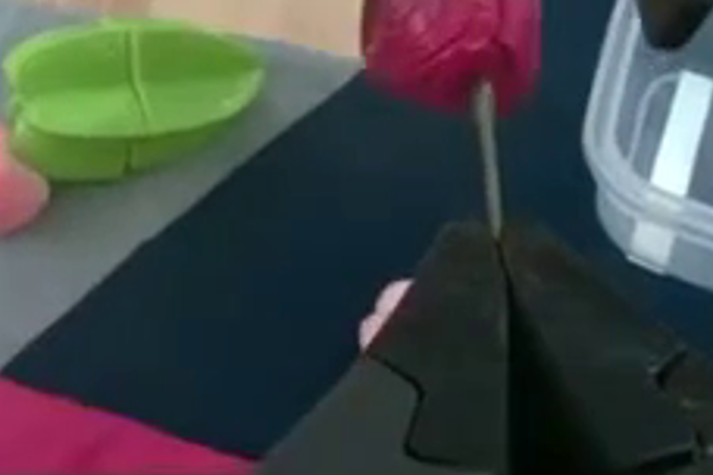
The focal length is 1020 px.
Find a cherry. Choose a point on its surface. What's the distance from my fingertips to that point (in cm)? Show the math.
Where the fingertips would meet: at (495, 261), depth ≈ 10.9 cm
Cherry: at (455, 14), depth ≈ 11.0 cm
Ahead = object depth - fingertip depth = 11.0 - 10.9 = 0.1 cm
Right of the fingertips ≈ -0.4 cm
Down from the fingertips ≈ -2.7 cm
Total distance = √(ahead² + right² + down²) = √(0.1² + (-0.4)² + (-2.7)²) = 2.7 cm
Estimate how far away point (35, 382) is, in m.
0.262
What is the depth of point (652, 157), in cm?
33.3
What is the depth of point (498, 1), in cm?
11.1
